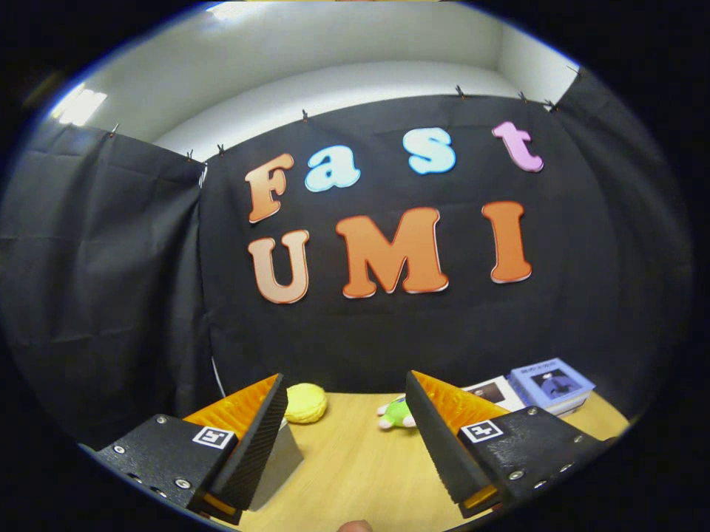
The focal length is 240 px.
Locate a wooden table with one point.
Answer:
(351, 458)

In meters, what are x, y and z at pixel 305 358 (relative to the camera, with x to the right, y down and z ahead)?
(-0.190, 0.408, 0.855)

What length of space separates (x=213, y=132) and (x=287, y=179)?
1595 mm

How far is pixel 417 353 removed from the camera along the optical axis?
74.0 cm

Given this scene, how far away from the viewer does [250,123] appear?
154.8 centimetres

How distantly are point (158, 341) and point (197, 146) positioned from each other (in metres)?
2.00

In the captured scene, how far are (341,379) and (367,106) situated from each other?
1.32 m

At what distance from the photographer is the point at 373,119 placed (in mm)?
851

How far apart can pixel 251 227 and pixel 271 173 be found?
29.9 centimetres

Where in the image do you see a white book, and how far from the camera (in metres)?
[492,391], 0.472 metres

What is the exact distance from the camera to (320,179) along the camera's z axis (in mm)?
889

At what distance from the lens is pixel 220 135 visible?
158.4 centimetres

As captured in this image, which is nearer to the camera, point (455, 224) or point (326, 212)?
point (455, 224)

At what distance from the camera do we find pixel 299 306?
34.48 inches

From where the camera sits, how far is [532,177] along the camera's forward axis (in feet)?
2.16

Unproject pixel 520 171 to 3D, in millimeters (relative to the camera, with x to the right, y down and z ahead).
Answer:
(612, -404, 674)

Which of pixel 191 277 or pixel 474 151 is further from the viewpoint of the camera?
pixel 191 277

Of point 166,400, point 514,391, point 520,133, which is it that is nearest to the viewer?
point 514,391

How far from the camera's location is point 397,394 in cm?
63.9

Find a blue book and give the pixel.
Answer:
(552, 385)
